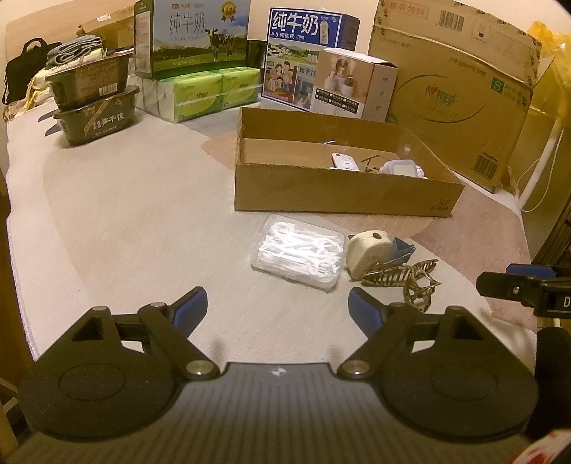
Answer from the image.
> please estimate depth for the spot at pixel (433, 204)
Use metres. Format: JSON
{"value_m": 0.348}
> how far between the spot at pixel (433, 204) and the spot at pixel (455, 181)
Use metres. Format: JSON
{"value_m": 0.061}
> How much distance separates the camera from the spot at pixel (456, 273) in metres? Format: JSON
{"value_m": 0.285}
